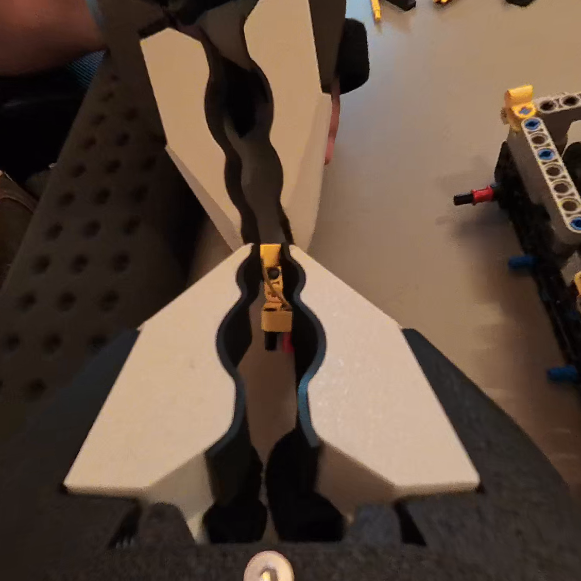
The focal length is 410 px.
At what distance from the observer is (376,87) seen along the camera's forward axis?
0.253 metres

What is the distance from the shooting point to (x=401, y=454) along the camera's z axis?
0.069m

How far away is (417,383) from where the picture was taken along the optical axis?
8.2 cm

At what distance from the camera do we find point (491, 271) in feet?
0.605

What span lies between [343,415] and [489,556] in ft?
0.094

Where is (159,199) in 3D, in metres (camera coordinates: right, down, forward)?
(-0.069, -0.048, 0.217)

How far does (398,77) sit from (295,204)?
0.149 meters

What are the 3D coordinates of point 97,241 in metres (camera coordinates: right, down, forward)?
(-0.100, -0.025, 0.210)

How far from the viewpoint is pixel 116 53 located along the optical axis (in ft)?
0.528

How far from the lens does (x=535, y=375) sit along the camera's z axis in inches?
6.36

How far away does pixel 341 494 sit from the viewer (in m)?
0.071

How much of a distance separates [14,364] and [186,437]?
0.519 feet

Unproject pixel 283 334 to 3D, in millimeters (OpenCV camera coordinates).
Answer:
(-3, 20, 183)

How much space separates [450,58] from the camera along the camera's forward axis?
9.89 inches

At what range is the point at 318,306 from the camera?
0.338 feet
